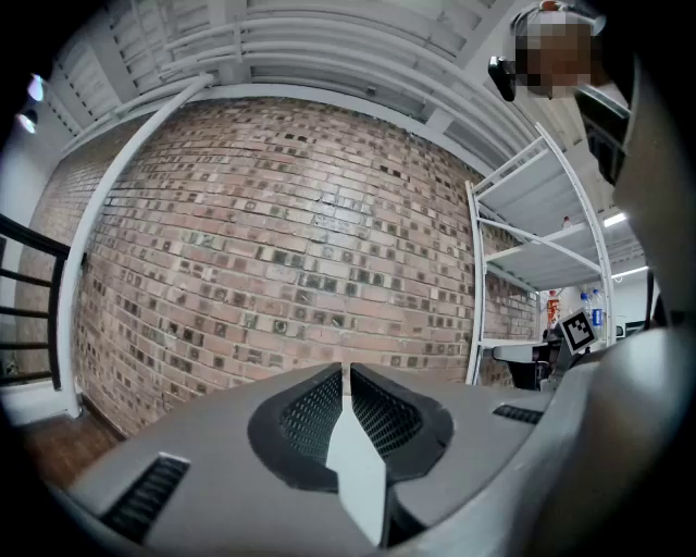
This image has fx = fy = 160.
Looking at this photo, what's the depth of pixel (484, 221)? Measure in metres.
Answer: 0.727 metres
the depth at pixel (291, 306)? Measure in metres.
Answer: 0.561 metres
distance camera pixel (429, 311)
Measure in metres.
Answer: 0.677 metres
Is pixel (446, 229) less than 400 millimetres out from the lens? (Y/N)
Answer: N
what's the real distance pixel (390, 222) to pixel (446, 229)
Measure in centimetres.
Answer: 34.5 centimetres
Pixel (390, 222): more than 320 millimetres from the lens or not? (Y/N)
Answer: Y
